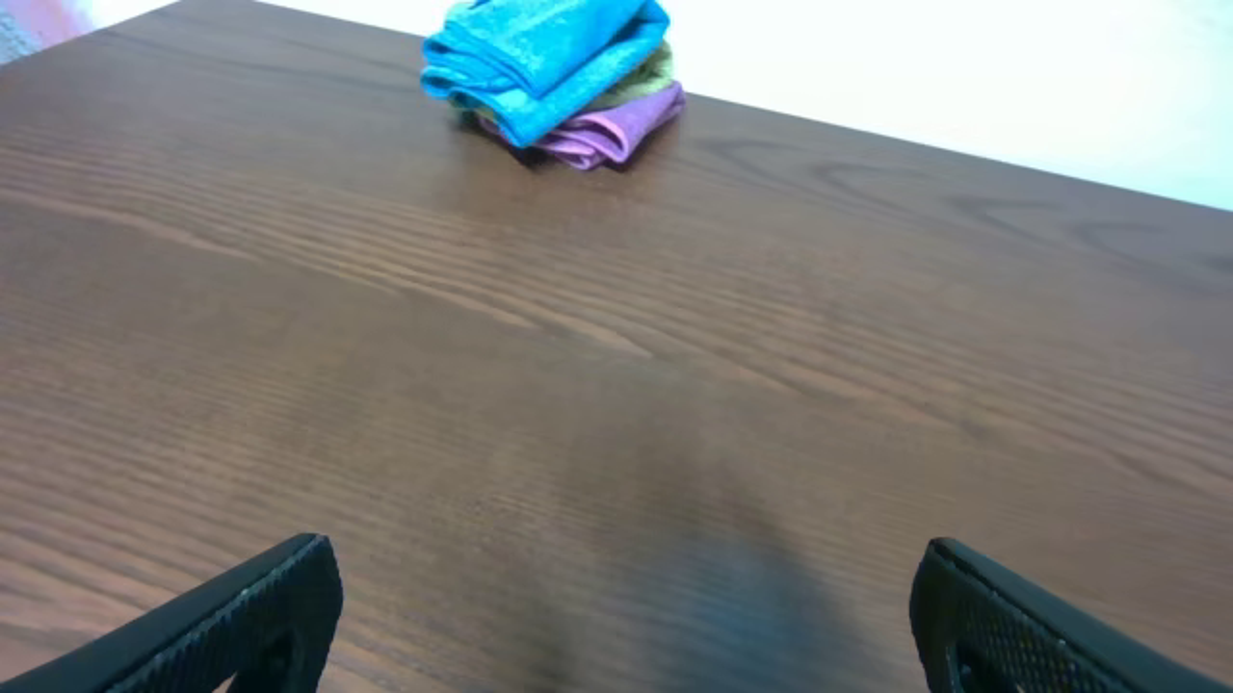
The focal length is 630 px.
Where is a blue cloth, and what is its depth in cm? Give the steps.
Position in the image: (528, 56)
Edge pixels: (422, 74), (625, 74)
Size in pixels = 625 − 422 = 203 px
True size ≈ 13.7 cm
Depth = focal length × true size / size in pixels = 630 × 13.7 / 203 = 42.5 cm
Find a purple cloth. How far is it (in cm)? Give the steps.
Position in the image: (598, 137)
Edge pixels: (606, 111), (623, 162)
Size in pixels = √((623 − 606)² + (162 − 111)²) = 54 px
True size ≈ 3.6 cm
Depth = focal length × true size / size in pixels = 630 × 3.6 / 54 = 42.0 cm
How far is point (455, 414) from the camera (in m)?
0.285
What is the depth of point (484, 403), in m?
0.292
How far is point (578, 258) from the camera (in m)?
0.378
